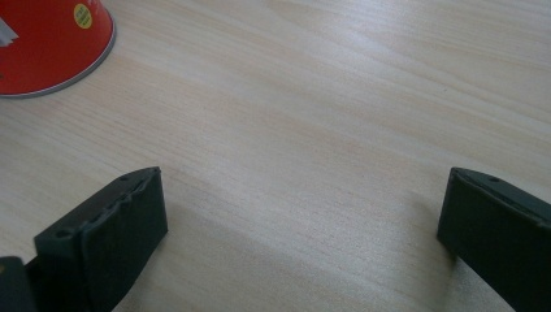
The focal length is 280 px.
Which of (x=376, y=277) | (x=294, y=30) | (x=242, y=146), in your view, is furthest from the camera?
(x=294, y=30)

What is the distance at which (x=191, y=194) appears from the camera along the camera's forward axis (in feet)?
0.358

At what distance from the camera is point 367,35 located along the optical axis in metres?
0.147

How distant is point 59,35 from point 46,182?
0.061 metres

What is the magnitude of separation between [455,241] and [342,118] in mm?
64

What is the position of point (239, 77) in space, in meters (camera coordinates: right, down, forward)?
(-0.017, -0.037, 0.134)

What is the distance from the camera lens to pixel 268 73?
0.445ft

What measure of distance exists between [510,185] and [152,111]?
12.9 centimetres

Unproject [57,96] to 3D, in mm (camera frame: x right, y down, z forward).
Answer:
(-100, -27, 129)

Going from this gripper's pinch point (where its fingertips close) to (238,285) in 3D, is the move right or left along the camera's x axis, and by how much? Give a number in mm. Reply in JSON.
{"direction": "left", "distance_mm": 21}

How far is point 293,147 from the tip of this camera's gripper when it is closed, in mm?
12

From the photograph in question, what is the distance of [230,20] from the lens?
0.151 m

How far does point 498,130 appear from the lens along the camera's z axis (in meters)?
0.123

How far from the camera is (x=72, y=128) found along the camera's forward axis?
0.122m

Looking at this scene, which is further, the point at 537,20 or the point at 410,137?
the point at 537,20

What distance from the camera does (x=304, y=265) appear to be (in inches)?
3.87

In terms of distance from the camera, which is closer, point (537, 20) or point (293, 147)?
point (293, 147)

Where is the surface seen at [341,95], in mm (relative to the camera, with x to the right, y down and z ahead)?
(30, -28, 130)

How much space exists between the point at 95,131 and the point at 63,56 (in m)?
0.037

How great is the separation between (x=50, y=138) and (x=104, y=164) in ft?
0.095

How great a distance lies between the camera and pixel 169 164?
0.376 feet

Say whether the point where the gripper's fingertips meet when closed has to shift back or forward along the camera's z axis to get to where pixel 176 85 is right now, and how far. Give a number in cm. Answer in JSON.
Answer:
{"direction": "forward", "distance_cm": 2.0}

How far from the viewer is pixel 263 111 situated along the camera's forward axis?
0.126 metres

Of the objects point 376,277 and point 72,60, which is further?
point 72,60

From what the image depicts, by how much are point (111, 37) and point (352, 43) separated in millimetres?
122

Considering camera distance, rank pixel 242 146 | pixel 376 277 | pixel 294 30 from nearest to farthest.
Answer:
pixel 376 277 → pixel 242 146 → pixel 294 30

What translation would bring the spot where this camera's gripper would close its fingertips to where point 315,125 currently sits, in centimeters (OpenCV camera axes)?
(0.9, -2.0, 1.1)
